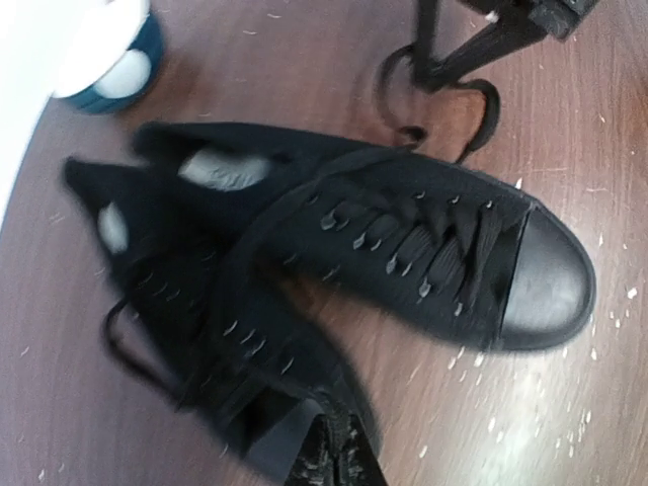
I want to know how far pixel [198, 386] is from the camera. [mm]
The depth is 152 millimetres.
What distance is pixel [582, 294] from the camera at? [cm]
I'd estimate 12.9 centimetres.
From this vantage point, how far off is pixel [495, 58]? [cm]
About 13.7 centimetres from the camera.
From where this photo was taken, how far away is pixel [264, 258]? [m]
Approximately 0.161 metres.
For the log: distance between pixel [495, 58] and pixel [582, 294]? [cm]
Around 12.1 centimetres, point to point.
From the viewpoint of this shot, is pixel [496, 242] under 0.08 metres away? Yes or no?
No.
